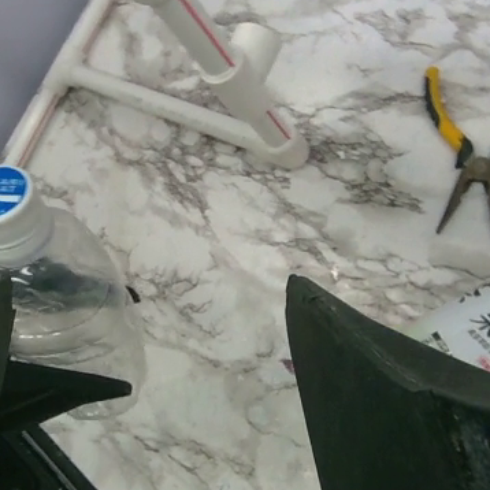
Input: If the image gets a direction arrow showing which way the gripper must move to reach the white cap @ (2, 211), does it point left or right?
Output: Left
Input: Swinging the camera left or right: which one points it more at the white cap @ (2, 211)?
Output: Left
